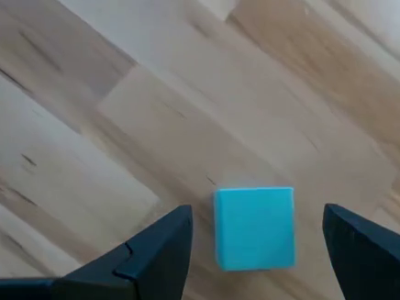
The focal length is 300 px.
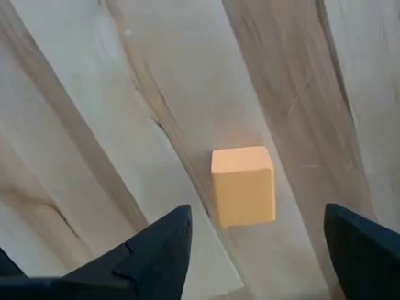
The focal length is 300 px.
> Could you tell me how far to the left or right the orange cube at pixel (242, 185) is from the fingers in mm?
That's 6 mm left.
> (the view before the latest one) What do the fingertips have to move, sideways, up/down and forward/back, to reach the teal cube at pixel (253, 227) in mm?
Approximately 3 mm left, 7 mm down and 4 mm forward.
